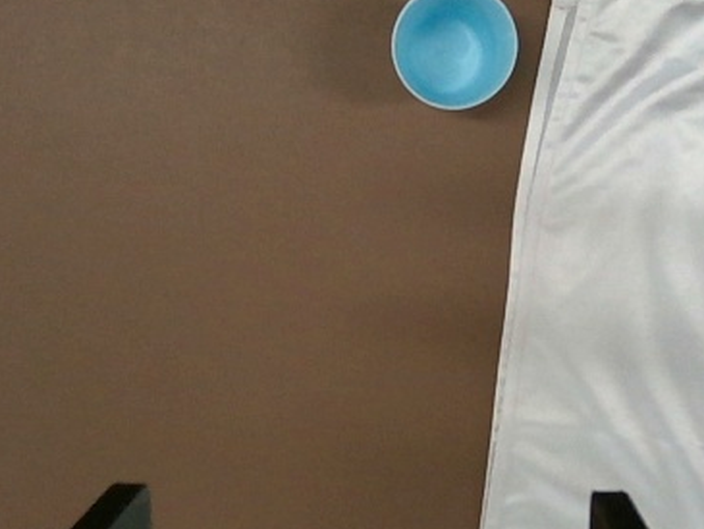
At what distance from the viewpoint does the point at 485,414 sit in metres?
0.579

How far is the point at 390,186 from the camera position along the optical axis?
550mm

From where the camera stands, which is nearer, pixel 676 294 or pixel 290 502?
pixel 676 294

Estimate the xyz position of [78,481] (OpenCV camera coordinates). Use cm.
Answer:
(-21.1, 16.8, 60.4)

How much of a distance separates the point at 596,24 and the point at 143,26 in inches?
12.67

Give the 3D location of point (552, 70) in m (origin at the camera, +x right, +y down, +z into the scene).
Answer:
(0.145, -0.141, 0.527)

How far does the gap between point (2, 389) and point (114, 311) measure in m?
0.106

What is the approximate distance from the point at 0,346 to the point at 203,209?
18.7 centimetres

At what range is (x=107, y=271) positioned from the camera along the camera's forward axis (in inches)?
22.51

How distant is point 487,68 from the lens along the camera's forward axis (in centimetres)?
50.8

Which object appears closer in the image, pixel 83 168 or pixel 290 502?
pixel 83 168

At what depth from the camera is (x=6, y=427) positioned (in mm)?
598

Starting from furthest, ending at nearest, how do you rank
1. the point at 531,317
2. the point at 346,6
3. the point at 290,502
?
the point at 290,502, the point at 531,317, the point at 346,6

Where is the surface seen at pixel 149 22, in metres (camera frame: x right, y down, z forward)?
(-0.142, -0.171, 0.536)

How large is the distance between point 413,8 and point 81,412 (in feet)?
1.274

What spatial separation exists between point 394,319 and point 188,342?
157 mm

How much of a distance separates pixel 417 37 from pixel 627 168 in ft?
0.598

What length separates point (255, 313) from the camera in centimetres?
57.3

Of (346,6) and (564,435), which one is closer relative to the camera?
(346,6)

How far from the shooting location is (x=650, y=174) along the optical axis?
0.537m

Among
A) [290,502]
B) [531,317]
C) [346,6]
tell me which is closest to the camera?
[346,6]

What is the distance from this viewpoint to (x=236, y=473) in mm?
598

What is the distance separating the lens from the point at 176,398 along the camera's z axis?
23.16 inches
